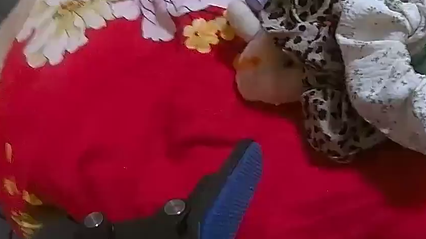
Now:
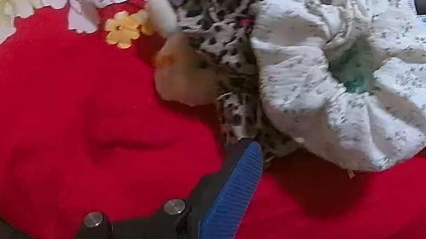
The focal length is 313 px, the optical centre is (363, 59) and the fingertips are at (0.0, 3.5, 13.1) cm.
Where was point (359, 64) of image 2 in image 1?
out of view
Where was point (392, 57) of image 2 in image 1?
out of view
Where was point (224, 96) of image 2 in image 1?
[309, 93]
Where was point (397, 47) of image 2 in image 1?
out of view
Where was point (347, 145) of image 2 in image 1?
out of view
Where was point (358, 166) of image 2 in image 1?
out of view
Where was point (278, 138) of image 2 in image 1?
[363, 131]
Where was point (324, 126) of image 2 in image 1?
[410, 115]
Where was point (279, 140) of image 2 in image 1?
[364, 132]
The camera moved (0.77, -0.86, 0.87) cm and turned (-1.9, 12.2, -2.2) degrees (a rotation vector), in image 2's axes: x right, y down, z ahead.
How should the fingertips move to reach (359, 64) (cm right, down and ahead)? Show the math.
Same point in image 1: out of view, so can't triangulate
Depth ≈ 16.4 cm
Right of the camera = (x − centre x) × depth ÷ focal length = (359 − 363) × 16.4 ÷ 313 = -0.2 cm
Down from the camera = (y − centre y) × depth ÷ focal length = (64 − 59) × 16.4 ÷ 313 = 0.3 cm
Offset = (right, down, depth) − fingertips = (-0.2, 0.3, 16.4) − (0.0, 3.5, 13.1) = (-0.2, -3.2, 3.3) cm
Between the fingers? no
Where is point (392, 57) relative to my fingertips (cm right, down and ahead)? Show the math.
Same point in image 1: out of view, so can't triangulate
Depth ≈ 15.9 cm
Right of the camera = (x − centre x) × depth ÷ focal length = (392 − 363) × 15.9 ÷ 313 = 1.5 cm
Down from the camera = (y − centre y) × depth ÷ focal length = (57 − 59) × 15.9 ÷ 313 = -0.1 cm
Offset = (right, down, depth) − fingertips = (1.5, -0.1, 15.9) − (0.0, 3.5, 13.1) = (1.5, -3.6, 2.8) cm
Between the fingers? no
